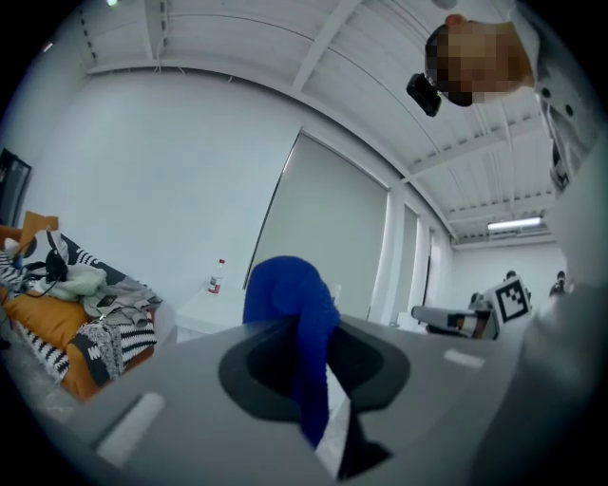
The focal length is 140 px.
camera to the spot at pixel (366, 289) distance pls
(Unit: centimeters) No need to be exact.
165 centimeters.
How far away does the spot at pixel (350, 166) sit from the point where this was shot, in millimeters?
1667 millimeters.
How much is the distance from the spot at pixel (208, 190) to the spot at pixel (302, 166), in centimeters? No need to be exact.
93 centimeters.
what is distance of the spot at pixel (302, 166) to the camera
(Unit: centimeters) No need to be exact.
138 centimeters.
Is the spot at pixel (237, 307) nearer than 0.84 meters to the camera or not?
Yep.
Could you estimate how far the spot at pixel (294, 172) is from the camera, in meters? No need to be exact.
1.33 meters.
